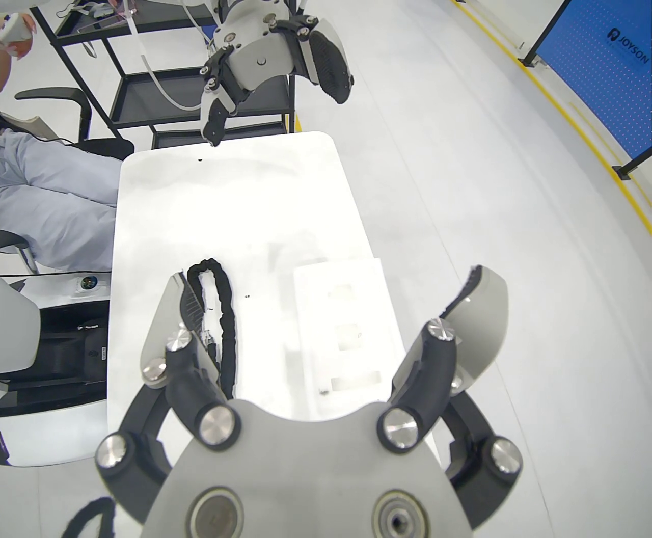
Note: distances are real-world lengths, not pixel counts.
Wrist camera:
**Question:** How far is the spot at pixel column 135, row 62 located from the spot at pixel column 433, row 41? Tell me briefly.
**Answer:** Roughly 2.58 metres in a straight line.

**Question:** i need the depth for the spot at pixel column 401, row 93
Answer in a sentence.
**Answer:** The camera is 1.77 metres from the spot at pixel column 401, row 93.

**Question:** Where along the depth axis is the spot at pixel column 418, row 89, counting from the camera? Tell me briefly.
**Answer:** It's 1.80 metres away.

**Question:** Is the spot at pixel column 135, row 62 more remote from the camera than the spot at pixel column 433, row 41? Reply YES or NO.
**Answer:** NO.

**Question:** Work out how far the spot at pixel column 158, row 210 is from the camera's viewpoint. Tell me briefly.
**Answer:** About 0.59 metres.

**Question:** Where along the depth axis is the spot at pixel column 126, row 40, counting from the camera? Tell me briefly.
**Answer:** That's 1.81 metres.

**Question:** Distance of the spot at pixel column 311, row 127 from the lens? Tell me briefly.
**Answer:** I'd say 1.56 metres.

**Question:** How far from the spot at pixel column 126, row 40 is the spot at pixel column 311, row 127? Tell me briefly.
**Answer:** Roughly 1.83 metres in a straight line.

